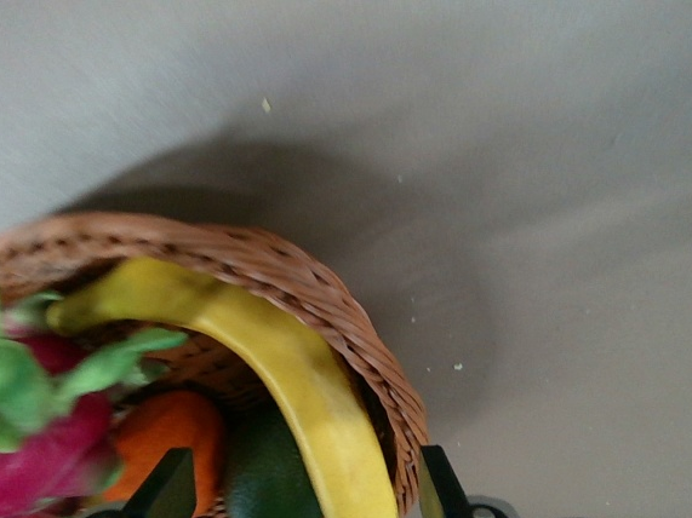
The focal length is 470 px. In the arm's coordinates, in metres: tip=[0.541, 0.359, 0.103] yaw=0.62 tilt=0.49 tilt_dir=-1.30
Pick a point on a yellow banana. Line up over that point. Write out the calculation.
Yellow banana: at (298, 366)
Spot straight below the gripper: (329, 376)
Gap right in the image ≈ -0.013 m
Gap up in the image ≈ 0.004 m
Image right, in the arm's axes = (cos(yaw), sin(yaw)) = (cos(0.62), sin(0.62)) = (0.814, 0.581)
Image up, in the arm's axes = (-sin(yaw), cos(yaw)) = (-0.581, 0.814)
Move = gap right × image right + gap up × image up = -0.013 × (0.814, 0.581) + 0.004 × (-0.581, 0.814) = (-0.013, -0.004) m
Target = tip + move = (0.541, 0.359) + (-0.013, -0.004) = (0.528, 0.355) m
Distance to move = √((-0.013)² + (-0.004)²) = 0.014 m
Lined up before moving (within 0.02 m)? 0.014 < 0.02, so yes
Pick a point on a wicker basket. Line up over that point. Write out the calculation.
Wicker basket: at (61, 253)
Spot straight below the gripper: (329, 376)
Gap right in the image ≈ -0.106 m
Gap up in the image ≈ 0.053 m
Image right, in the arm's axes = (cos(yaw), sin(yaw)) = (cos(0.62), sin(0.62)) = (0.814, 0.581)
Image up, in the arm's axes = (-sin(yaw), cos(yaw)) = (-0.581, 0.814)
Move = gap right × image right + gap up × image up = -0.106 × (0.814, 0.581) + 0.053 × (-0.581, 0.814) = (-0.117, -0.018) m
Target = tip + move = (0.541, 0.359) + (-0.117, -0.018) = (0.424, 0.341) m
Distance to move = √((-0.117)² + (-0.018)²) = 0.118 m
Lined up before moving (within 0.02 m)? 0.118 ≥ 0.02, so no
